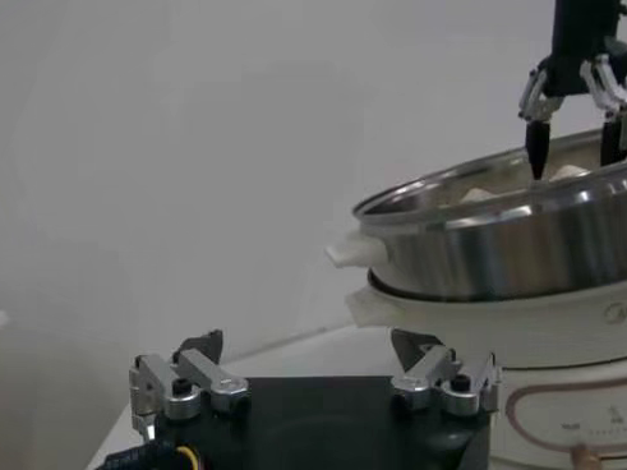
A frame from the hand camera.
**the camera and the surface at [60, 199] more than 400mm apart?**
Yes

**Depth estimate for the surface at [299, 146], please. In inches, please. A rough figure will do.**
Looks like 27in.

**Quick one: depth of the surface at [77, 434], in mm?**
Close to 732mm.

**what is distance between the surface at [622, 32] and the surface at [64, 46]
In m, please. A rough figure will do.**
0.89m

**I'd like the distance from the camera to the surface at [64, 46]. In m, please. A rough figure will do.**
It's 0.64m away.

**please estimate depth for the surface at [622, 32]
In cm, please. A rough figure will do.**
Close to 70cm.

